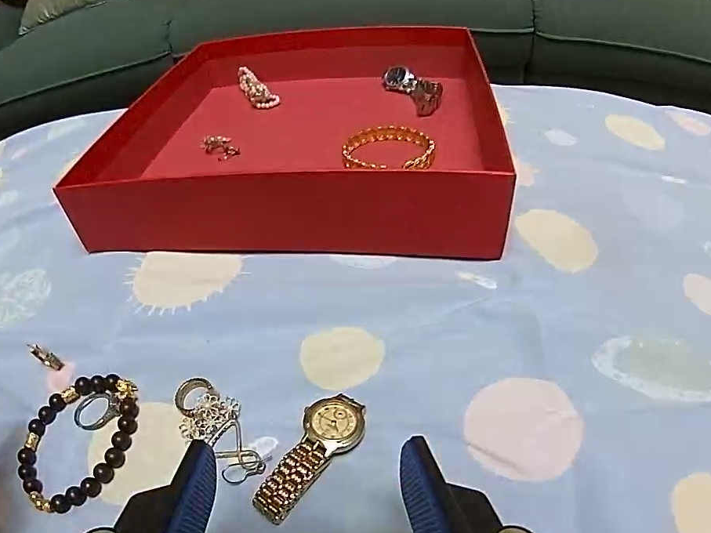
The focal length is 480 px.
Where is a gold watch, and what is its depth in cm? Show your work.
Position in the image: (314, 453)
Opposite edges: (254, 506), (355, 401)
Span in the image = sqrt((355 - 254)**2 + (506 - 401)**2) = 146 px
Real span ~ 5.4 cm
Depth = focal length * real span / span in the image = 480 * 5.4 / 146 = 17.8 cm
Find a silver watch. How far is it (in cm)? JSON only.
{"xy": [415, 88], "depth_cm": 34.9}
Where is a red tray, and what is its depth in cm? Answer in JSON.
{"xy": [289, 210], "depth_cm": 22.4}
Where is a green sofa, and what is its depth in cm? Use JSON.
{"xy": [462, 2], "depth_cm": 70.2}
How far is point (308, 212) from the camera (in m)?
0.224
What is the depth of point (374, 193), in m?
0.207
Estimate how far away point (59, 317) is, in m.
0.247
